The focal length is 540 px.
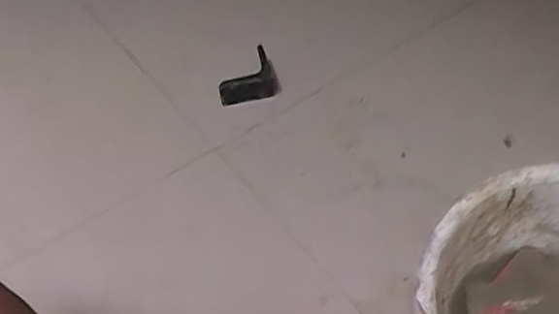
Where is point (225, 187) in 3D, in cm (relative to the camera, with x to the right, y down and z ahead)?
(-5.8, 3.3, 58.7)

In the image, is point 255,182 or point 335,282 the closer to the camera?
point 335,282

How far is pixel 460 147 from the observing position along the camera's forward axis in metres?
0.637

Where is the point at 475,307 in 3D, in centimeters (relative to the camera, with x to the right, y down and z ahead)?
(15.7, 12.1, 43.4)

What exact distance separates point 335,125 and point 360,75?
0.088 meters

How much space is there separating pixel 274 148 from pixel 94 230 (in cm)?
22.8

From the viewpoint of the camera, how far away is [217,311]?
50.8 centimetres

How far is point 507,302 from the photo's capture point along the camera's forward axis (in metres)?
0.431

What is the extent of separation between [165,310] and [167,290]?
0.021 meters

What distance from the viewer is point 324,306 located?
1.680 ft

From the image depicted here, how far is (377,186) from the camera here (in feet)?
1.999

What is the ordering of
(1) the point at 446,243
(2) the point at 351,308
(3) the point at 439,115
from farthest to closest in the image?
(3) the point at 439,115
(2) the point at 351,308
(1) the point at 446,243

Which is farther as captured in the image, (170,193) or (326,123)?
(326,123)

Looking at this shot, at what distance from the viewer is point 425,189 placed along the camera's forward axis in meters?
0.611

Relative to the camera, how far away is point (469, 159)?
629 mm

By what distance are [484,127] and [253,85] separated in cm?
28.6

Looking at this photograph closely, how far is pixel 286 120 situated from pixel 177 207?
0.602ft

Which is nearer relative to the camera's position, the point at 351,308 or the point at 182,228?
the point at 351,308

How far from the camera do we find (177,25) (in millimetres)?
499

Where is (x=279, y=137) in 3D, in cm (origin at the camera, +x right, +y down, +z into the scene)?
(-0.1, -2.5, 68.3)

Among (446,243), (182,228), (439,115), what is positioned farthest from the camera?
(439,115)

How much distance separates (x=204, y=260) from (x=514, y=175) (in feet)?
0.988

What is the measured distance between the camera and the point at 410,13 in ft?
3.102
